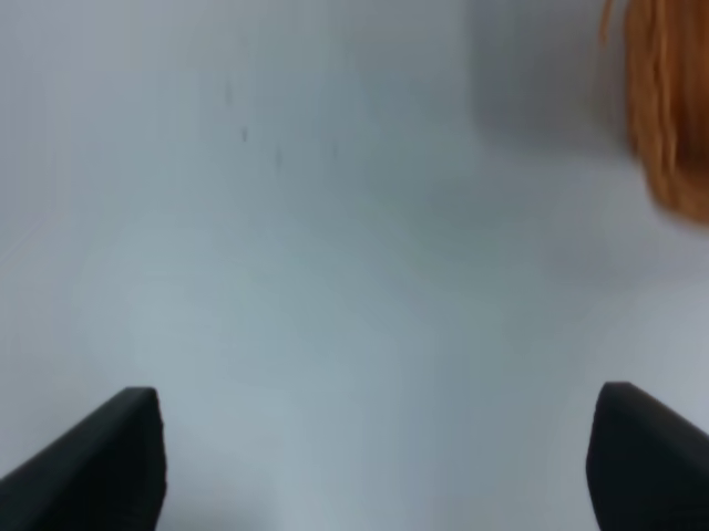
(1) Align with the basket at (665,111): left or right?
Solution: Right.
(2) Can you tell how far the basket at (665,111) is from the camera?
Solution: 380 mm.
